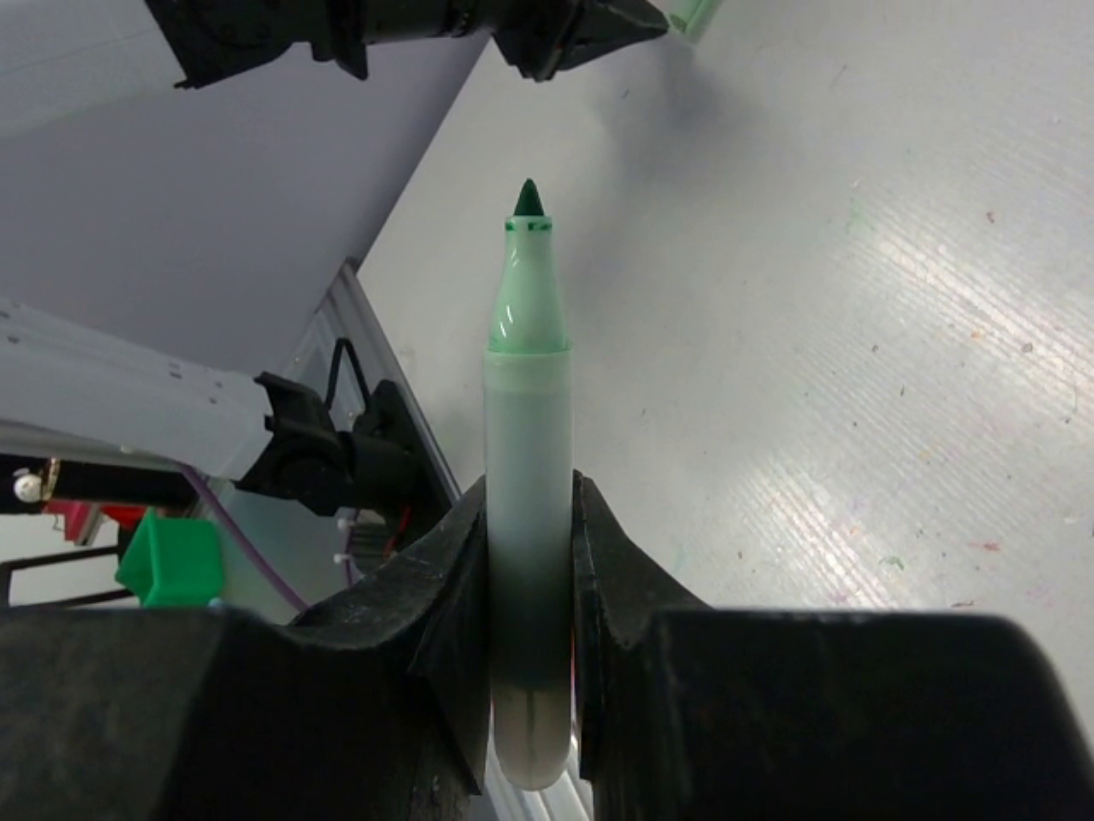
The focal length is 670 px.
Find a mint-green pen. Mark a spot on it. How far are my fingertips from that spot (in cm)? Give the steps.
Where the fingertips would meet: pixel (535, 490), depth ≈ 14.9 cm
Mint-green pen: pixel (525, 360), depth ≈ 9.9 cm
Forward = object depth - fingertip depth = 9.9 - 14.9 = -5.0 cm
Right of the fingertips ≈ 0.0 cm
Down from the fingertips ≈ -2.5 cm
Straight-line distance = √(forward² + right² + down²) = √((-5.0)² + 0.0² + (-2.5)²) = 5.6 cm
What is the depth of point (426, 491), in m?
0.557
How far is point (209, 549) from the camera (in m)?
0.833
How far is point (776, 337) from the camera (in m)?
0.370
